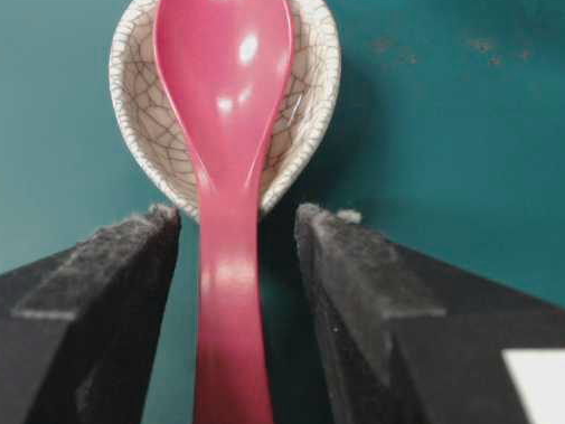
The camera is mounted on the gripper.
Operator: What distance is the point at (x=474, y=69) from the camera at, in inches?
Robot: It's about 9.0 inches away.
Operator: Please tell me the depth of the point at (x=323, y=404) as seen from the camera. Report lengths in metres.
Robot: Looks like 0.173 metres.
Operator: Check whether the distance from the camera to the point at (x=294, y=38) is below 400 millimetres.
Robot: Yes
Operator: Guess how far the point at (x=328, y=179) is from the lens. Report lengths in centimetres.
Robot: Maybe 20.8 centimetres.
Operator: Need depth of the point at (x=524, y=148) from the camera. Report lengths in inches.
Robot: Looks like 8.4 inches.
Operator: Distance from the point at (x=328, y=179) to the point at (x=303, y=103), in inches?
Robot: The distance is about 0.9 inches.
